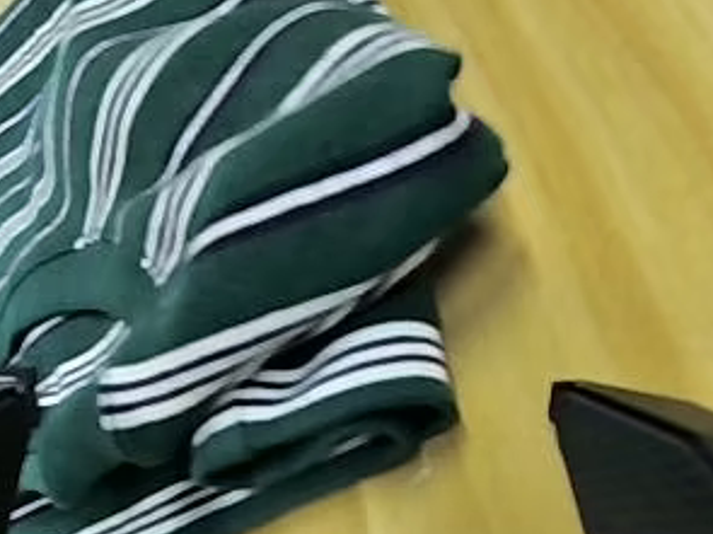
Relative to the camera, is the spot at pixel (690, 501) nearer than the spot at pixel (593, 252)? Return a boolean. Answer: True
How much distance separates the camera from the spot at pixel (622, 421)? No need to be exact. Answer: 9 centimetres
depth check: the spot at pixel (114, 494) vs the spot at pixel (443, 462), which is farther Answer: The spot at pixel (114, 494)
How far back from the lens is the spot at pixel (564, 165)? No need to be exact. Answer: 14 centimetres
